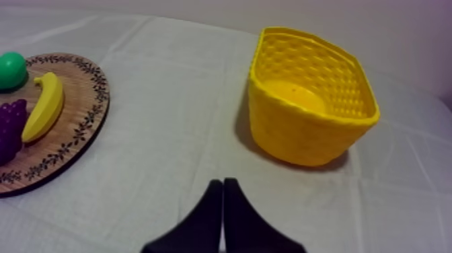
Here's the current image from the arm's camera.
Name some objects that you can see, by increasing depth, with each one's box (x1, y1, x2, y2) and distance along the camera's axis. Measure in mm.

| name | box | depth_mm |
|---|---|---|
| purple toy grapes | [0, 99, 27, 166] | 258 |
| yellow toy banana | [22, 72, 64, 143] | 292 |
| round wooden board | [0, 53, 110, 197] | 329 |
| yellow plastic basket | [248, 27, 380, 166] | 468 |

